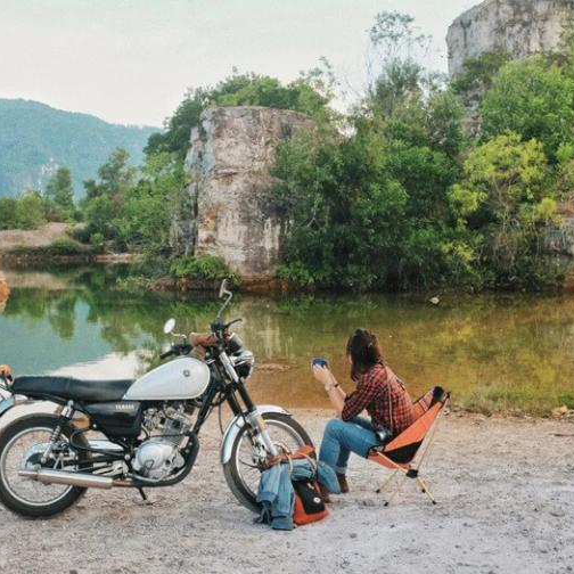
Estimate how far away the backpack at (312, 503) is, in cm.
503.5
